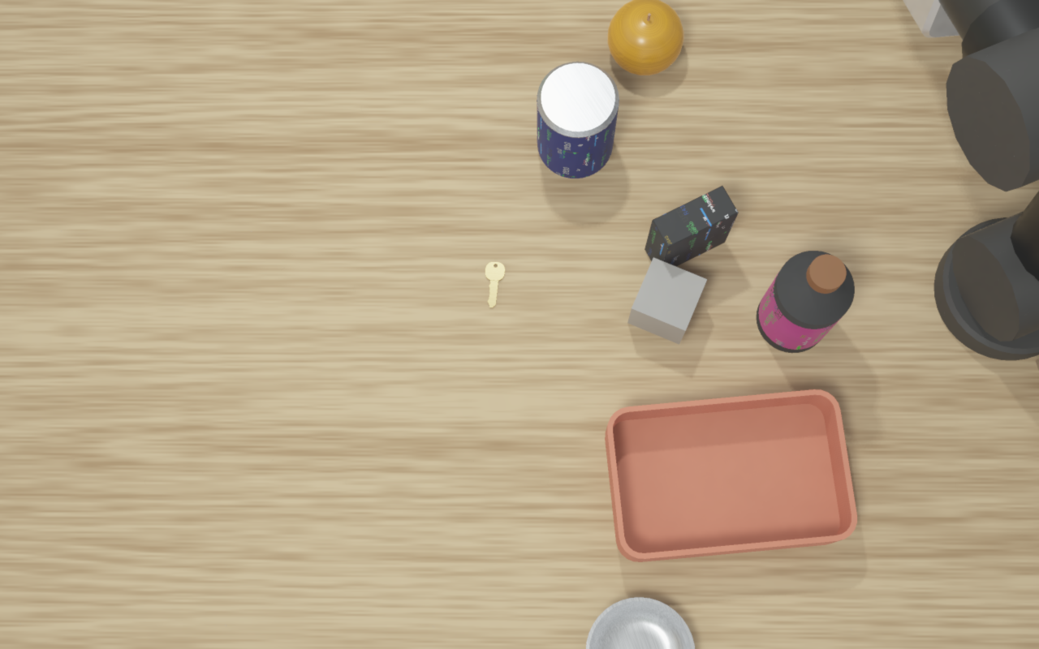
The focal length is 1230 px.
The distance between the camera and the box at <691, 228> comes out to 109 cm.
Going straight from the can at <576, 119> to the bottle at <804, 301> covers 26 cm.
The spot at pixel <253, 430> is at a depth of 114 cm.
The can at <576, 119> appears at a camera distance of 110 cm.
Measured in 3D, the distance from the box at <691, 228> to the block at <666, 300> is 7 cm.
